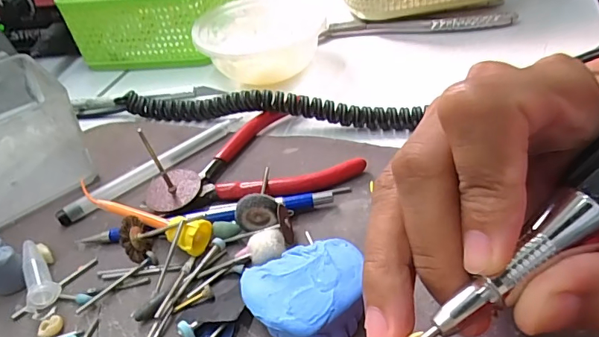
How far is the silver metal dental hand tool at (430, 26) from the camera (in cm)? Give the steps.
Edges: (319, 33), (517, 18)
Actual span across the view: about 17.9 cm
Span in pixels = sqrt((517 - 319)^2 + (33 - 18)^2) = 199 px
Focal length: about 460 px
Distance = focal length * actual span / span in pixels = 460 * 17.9 / 199 = 41.4 cm
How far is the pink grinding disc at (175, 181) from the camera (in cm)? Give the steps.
Edges: (137, 132), (202, 184)
Actual span across the view: about 4.6 cm
Span in pixels = sqrt((202 - 137)^2 + (184 - 132)^2) = 83 px
Distance = focal length * actual span / span in pixels = 460 * 4.6 / 83 = 25.5 cm
